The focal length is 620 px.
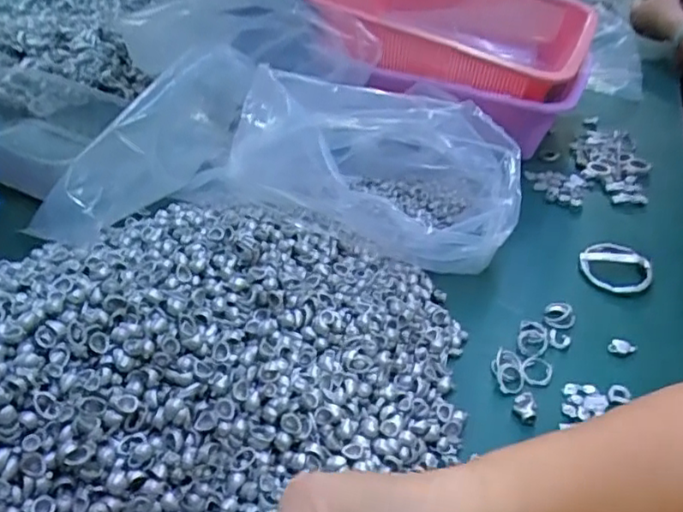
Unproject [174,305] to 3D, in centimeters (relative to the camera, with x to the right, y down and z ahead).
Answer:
(-10.2, 3.0, 38.4)

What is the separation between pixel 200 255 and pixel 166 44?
29.7 centimetres

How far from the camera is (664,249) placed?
52.1 cm

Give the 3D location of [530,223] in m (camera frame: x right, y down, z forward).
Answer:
(0.175, -0.031, 0.565)

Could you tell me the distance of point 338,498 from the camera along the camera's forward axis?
241mm

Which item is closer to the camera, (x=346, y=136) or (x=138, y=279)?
(x=138, y=279)

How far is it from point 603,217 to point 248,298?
0.349 metres

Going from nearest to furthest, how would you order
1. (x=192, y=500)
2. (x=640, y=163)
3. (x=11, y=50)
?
1. (x=192, y=500)
2. (x=640, y=163)
3. (x=11, y=50)

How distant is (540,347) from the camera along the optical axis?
445 millimetres

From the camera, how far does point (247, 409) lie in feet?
1.169

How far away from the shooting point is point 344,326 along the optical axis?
1.358ft

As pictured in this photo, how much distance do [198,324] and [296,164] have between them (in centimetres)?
16.4

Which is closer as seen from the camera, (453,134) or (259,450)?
(259,450)

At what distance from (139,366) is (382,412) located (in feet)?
0.480

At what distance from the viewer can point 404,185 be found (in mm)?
586

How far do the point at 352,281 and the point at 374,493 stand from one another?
8.51 inches

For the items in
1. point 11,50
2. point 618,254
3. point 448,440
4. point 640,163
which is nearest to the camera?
point 448,440

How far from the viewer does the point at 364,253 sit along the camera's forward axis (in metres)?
0.484

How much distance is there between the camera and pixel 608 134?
0.670 metres

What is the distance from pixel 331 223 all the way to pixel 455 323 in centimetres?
12.6

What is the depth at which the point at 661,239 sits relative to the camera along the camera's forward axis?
21.00 inches

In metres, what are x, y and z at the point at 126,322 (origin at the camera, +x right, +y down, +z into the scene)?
(-0.125, 0.039, 0.367)

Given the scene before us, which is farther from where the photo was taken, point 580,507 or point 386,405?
point 386,405
